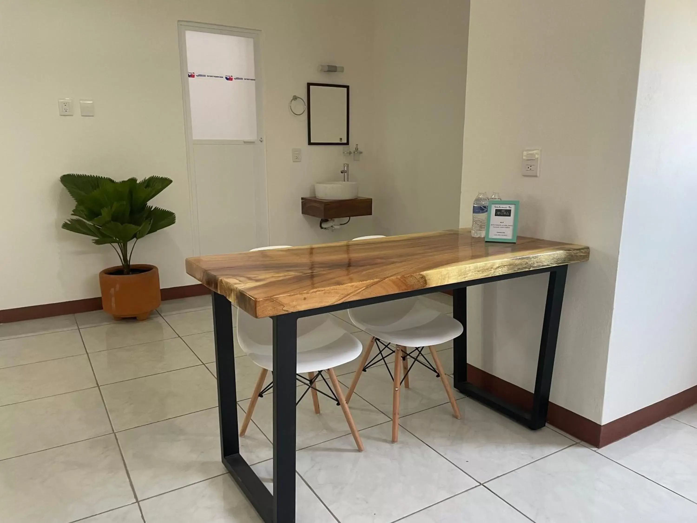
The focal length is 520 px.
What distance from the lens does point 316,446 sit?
6.75 ft

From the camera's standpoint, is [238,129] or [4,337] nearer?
[4,337]

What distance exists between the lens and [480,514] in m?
1.65

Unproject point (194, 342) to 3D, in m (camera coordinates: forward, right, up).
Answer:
(3.20, -0.94, -0.50)

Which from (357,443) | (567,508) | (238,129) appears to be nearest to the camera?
(567,508)

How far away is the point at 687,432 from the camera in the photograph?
6.99 feet

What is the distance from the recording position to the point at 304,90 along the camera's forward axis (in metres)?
4.42

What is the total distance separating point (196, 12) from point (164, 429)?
3.06 m

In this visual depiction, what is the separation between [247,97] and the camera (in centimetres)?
429

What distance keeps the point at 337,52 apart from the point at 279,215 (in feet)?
4.90

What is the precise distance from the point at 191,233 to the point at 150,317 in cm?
78

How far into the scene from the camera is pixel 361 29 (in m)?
4.62

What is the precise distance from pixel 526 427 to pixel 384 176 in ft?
9.84

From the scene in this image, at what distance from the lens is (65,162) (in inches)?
141

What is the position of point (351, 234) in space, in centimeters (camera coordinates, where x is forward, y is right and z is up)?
(491, 3, 25)

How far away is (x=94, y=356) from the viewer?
299cm

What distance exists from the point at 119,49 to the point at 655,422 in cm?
389

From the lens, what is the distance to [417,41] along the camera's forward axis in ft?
13.6

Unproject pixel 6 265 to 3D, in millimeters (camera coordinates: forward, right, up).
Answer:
(3525, -2300, -29)

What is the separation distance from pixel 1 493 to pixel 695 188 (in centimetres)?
278

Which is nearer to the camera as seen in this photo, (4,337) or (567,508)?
(567,508)

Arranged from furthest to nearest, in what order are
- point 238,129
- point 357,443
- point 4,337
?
point 238,129 → point 4,337 → point 357,443

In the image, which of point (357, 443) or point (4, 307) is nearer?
point (357, 443)
